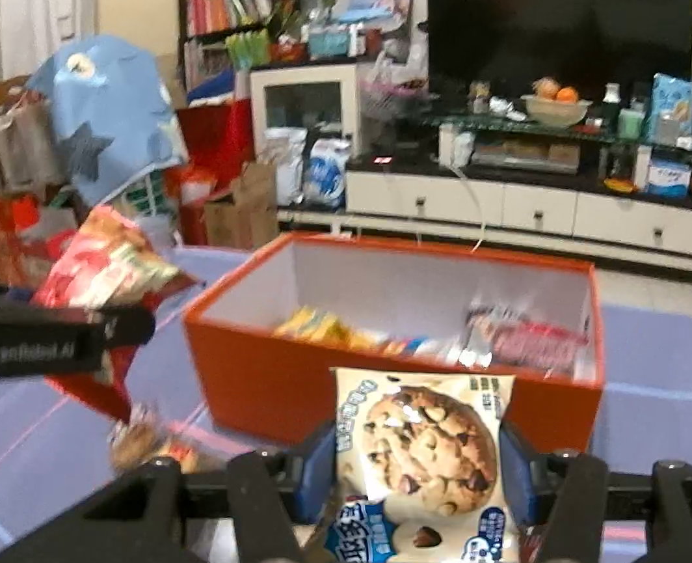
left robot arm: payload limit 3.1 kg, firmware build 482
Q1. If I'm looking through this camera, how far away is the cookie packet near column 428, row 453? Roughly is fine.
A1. ~0.1 meters.

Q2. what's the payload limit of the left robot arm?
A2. the left robot arm's payload limit is 3.1 kg.

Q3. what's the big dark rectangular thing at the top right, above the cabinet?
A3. it looks like a tv that's switched off.

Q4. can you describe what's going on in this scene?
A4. a robot setup is handling snack packets around an open box on a table with a bluish-purple covering. one gripper holds a packet up close while another arm on the left holds a second one. behind them is a cluttered living room with a tv, a low cabinet and shelves full of stuff.

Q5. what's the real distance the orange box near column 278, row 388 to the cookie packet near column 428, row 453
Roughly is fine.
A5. ~0.2 meters.

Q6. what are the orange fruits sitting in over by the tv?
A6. they're in a bowl on the glass shelf in front of the tv.

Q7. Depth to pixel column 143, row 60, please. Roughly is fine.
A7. ~1.5 meters.

